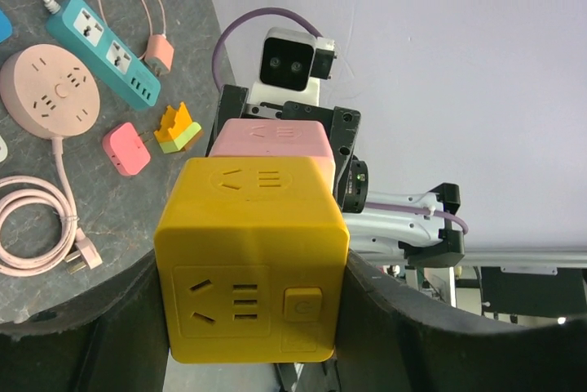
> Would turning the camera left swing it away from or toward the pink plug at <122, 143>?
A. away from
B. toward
B
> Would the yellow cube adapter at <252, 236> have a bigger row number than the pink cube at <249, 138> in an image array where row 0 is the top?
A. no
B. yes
B
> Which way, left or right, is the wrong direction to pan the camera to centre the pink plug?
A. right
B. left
A
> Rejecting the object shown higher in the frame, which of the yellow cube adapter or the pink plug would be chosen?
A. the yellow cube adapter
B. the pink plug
A
